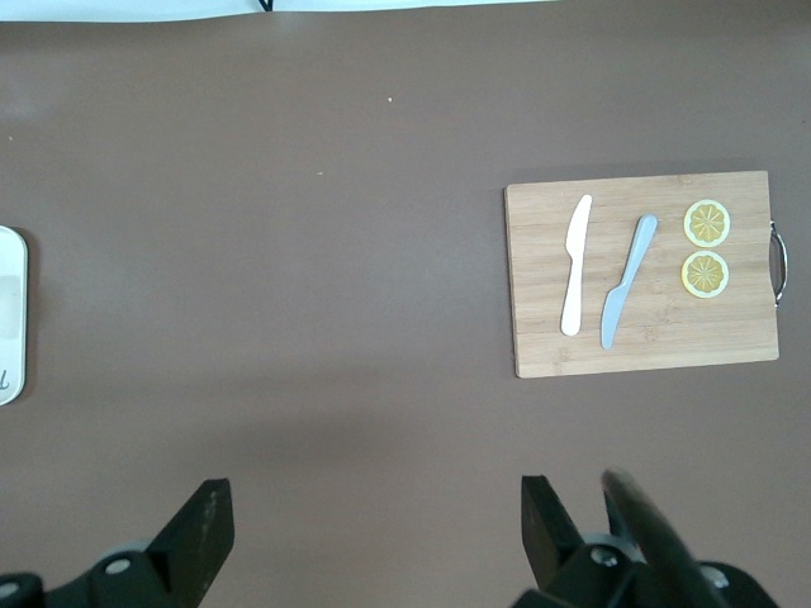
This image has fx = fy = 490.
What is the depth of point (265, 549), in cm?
60.1
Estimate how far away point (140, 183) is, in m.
0.604
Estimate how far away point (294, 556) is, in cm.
60.2
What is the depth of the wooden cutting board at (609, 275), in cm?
61.8
